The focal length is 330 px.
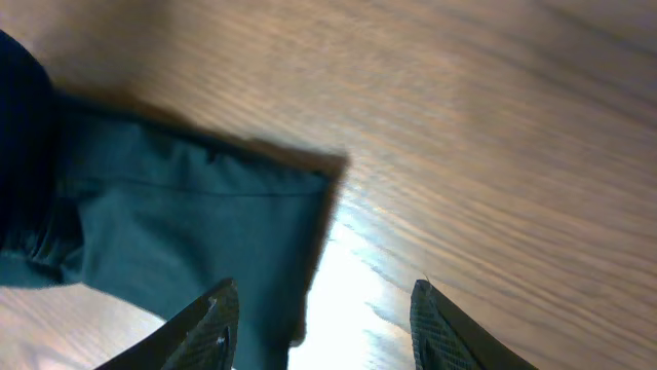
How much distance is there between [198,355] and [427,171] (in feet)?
0.557

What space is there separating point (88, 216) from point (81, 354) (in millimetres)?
157

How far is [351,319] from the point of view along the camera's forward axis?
0.234 metres

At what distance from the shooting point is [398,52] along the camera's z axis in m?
0.201

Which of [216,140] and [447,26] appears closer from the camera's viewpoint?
[447,26]

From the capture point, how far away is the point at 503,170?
19.3cm

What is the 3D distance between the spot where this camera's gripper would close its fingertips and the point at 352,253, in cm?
13.4

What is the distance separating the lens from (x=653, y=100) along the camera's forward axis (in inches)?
6.67

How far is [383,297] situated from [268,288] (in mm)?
80

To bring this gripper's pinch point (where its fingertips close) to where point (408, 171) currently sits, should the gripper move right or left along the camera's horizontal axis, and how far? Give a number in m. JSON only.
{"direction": "right", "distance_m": 0.052}

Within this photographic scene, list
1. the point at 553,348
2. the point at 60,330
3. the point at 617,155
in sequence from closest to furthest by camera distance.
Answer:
the point at 617,155, the point at 553,348, the point at 60,330

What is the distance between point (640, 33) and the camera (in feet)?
0.549

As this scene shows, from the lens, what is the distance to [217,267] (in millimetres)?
244

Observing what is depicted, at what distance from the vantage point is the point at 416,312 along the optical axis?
9.0cm

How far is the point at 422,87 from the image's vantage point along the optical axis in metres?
0.200

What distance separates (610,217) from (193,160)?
26.2cm

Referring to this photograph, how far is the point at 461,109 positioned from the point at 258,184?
0.454 feet

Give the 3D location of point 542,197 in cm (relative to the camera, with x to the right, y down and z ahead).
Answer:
(12.5, 0.8, 19.0)

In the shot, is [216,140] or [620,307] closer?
[620,307]

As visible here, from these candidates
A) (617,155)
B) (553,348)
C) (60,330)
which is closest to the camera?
(617,155)

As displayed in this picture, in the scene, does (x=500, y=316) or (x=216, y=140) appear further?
(x=216, y=140)

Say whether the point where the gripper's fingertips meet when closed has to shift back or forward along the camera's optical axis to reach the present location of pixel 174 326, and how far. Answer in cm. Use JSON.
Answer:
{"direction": "back", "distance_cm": 3.0}

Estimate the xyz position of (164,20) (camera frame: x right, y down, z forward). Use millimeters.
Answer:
(-119, -121, 244)

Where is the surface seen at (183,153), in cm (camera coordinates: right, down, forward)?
(-10.4, -2.2, 24.3)

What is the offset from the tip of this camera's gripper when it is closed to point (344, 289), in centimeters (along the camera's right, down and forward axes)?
(1.3, 3.9, 13.7)

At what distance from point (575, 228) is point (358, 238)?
0.126 meters

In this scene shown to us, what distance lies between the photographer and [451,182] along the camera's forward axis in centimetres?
20.3
